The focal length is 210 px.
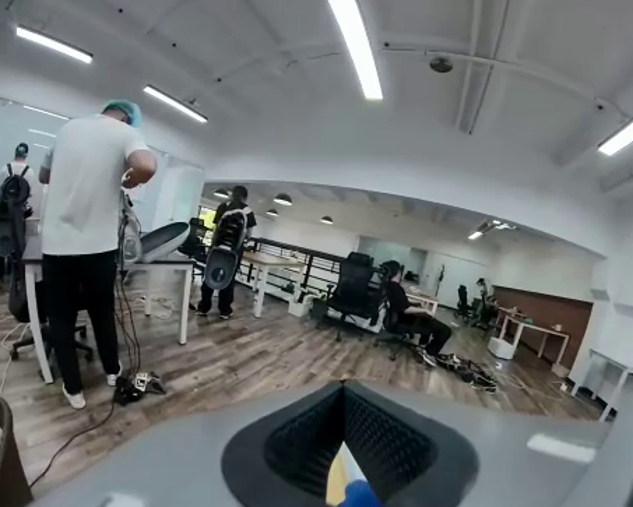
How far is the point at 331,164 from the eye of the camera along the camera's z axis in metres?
3.489

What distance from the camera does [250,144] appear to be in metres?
4.272

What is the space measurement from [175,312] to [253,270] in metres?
2.290

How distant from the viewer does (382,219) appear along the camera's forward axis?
5201 millimetres

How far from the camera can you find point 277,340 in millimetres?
2227

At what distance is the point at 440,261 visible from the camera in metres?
4.718

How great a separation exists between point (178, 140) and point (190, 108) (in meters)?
1.416

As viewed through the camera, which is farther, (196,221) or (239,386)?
(196,221)

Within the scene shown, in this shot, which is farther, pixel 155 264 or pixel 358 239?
pixel 358 239

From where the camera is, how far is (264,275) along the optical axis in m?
2.736

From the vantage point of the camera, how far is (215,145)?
4780 millimetres

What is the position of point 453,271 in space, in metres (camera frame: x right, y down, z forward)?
(3.404, 0.396, 4.591)

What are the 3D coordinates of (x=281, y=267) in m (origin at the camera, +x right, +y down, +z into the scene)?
(-0.484, 0.189, 2.906)

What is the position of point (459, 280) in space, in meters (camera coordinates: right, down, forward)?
(3.545, 0.604, 4.522)

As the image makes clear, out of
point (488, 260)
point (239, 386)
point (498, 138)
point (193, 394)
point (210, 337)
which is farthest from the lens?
point (488, 260)

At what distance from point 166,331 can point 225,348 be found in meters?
0.649

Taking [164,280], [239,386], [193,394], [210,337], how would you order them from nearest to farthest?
[193,394] < [239,386] < [210,337] < [164,280]

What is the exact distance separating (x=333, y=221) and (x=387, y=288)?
3.443m

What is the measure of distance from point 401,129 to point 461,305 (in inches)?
169.24

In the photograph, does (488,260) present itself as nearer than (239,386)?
No

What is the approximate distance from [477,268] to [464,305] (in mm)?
983

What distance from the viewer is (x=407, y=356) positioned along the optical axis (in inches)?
91.60

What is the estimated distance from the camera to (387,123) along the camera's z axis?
3075 mm
